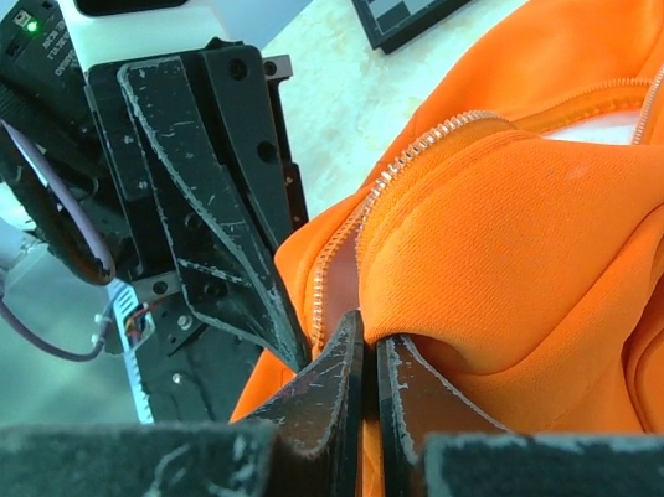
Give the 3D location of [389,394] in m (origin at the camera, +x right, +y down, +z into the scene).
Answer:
(0.010, 0.024, 0.089)

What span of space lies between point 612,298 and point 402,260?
57mm

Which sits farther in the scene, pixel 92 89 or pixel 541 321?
pixel 92 89

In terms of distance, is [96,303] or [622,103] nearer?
[622,103]

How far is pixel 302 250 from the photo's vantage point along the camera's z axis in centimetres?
16.8

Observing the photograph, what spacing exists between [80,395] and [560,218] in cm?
55.5

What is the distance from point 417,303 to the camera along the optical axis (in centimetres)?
11.9

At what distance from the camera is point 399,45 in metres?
0.564

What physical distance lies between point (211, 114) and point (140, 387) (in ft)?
1.252

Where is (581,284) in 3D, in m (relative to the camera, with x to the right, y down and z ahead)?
(0.064, 0.009, 0.131)

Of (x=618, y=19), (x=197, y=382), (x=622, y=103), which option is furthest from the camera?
(x=197, y=382)

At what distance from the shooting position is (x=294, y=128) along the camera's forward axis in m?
0.601

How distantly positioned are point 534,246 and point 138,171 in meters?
0.152

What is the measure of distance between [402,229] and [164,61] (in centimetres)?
12.0

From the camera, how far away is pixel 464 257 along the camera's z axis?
0.407 feet

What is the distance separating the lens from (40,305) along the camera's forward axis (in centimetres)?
71.0

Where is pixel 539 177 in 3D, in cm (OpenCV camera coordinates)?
(5.3, -1.8, 13.2)

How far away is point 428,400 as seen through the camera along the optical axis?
3.32 inches

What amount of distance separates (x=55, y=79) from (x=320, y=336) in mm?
188

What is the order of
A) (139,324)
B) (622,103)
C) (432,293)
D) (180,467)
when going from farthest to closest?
(139,324) > (622,103) > (432,293) > (180,467)

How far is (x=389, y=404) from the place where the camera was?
3.40 inches

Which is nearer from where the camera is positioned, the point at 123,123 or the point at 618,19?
the point at 123,123

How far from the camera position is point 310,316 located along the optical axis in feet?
0.527
